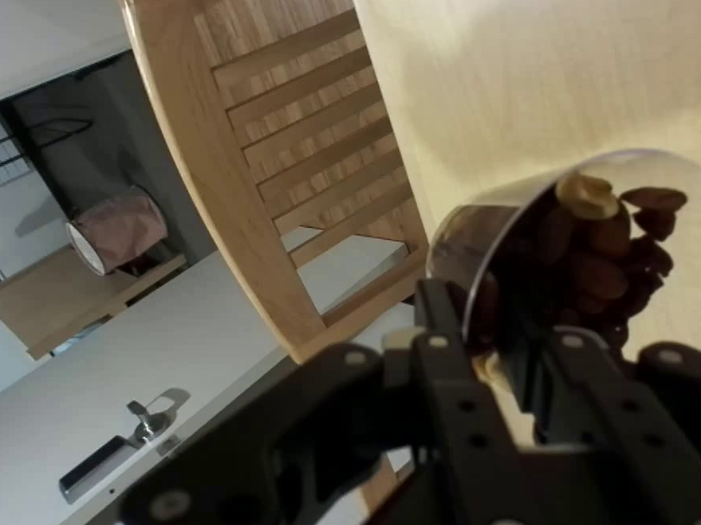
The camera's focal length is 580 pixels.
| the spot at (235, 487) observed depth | 3.4 inches |
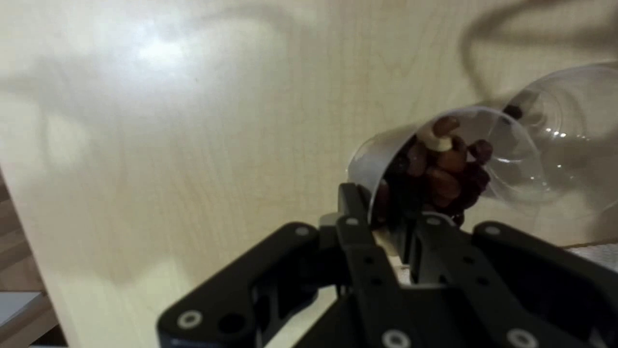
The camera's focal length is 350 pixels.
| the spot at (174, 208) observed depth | 12.8 inches |
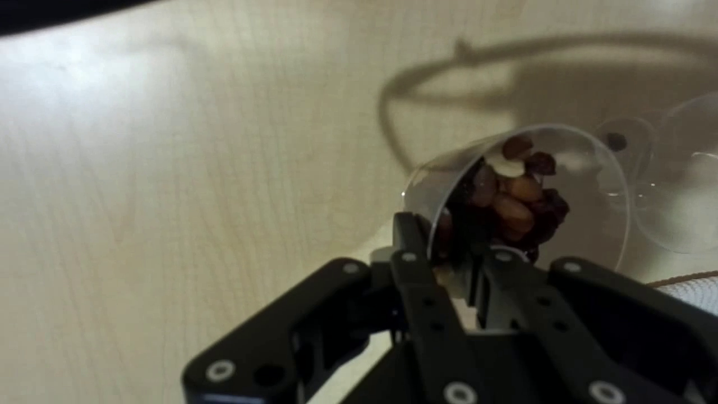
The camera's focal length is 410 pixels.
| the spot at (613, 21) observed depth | 10.4 inches |
